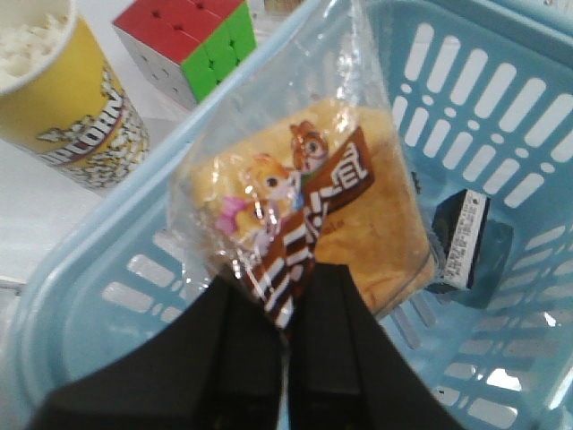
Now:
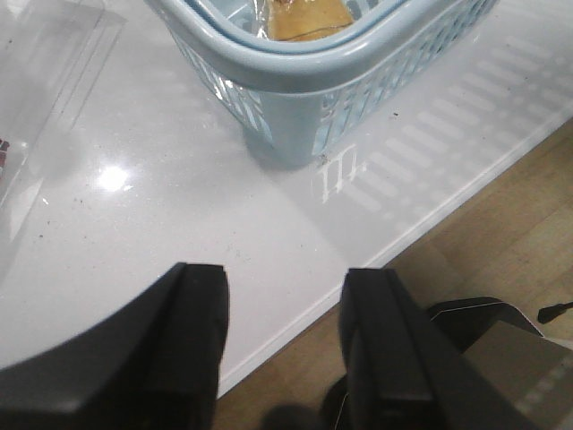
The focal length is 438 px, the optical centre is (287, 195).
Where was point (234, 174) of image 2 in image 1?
out of view
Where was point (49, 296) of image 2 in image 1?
out of view
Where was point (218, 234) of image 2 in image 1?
out of view
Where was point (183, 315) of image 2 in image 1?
on the gripper
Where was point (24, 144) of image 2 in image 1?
out of view
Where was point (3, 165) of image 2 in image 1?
out of view
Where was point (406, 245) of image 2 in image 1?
out of view
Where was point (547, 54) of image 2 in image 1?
out of view
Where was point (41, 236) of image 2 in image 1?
out of view
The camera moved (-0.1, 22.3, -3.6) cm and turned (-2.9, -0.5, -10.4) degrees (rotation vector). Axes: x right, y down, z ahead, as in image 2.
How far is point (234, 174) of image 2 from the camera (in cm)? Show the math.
Match in image 1: out of view, so can't triangulate
Depth ≈ 37.0 cm
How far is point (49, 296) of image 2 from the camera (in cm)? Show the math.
Match in image 1: out of view, so can't triangulate
Depth ≈ 34.0 cm
